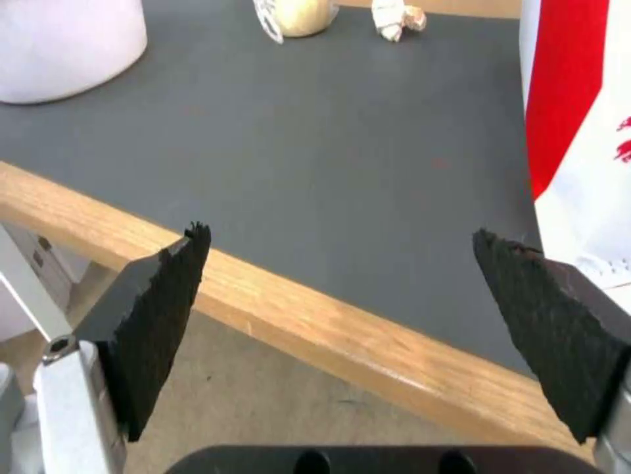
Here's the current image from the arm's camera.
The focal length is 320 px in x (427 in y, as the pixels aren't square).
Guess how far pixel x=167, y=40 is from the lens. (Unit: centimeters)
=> 44.9
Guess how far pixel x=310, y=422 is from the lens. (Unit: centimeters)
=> 77.1
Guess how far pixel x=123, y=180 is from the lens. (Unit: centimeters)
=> 27.8
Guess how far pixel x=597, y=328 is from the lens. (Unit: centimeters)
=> 7.4
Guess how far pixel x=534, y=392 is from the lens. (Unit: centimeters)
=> 15.7
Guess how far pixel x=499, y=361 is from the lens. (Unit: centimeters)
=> 16.8
